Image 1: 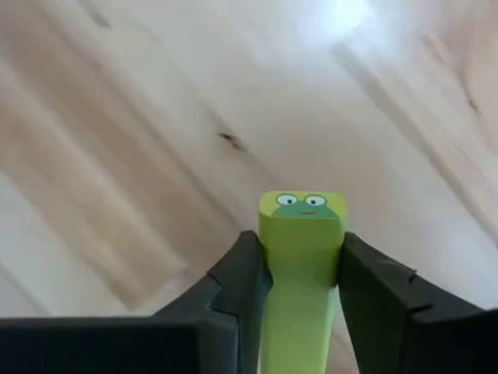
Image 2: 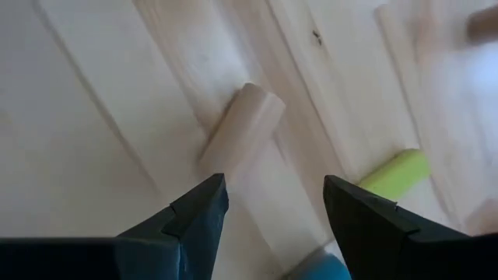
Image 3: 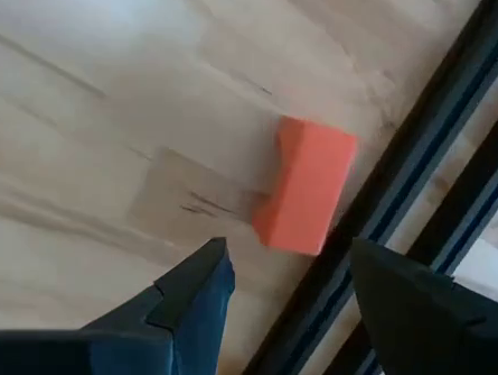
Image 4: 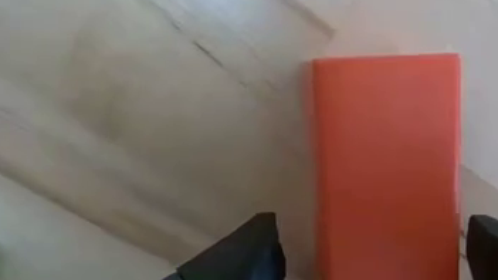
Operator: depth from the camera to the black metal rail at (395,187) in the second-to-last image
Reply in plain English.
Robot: Estimated at 0.194 m.
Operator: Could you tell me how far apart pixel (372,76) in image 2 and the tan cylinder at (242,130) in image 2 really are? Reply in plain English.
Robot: Roughly 0.117 m.
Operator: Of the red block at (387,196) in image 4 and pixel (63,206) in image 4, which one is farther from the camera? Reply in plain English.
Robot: Pixel (63,206) in image 4 is farther.
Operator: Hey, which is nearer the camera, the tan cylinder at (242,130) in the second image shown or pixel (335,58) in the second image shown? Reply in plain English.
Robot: The closer one is the tan cylinder at (242,130) in the second image shown.
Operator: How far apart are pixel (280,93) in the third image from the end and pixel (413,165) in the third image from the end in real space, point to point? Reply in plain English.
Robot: Around 0.126 m, point to point.
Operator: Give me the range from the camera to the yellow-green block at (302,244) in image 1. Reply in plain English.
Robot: Approximately 0.092 m.
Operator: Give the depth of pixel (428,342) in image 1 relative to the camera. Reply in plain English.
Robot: It's about 0.054 m away.
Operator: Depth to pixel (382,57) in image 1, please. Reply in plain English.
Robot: Maybe 0.121 m.
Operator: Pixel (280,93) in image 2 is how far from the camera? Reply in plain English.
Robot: I'd say 0.176 m.
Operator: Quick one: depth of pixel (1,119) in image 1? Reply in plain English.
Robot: I'd say 0.171 m.
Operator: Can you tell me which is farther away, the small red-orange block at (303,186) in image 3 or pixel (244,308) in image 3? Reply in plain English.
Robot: Looks like pixel (244,308) in image 3.
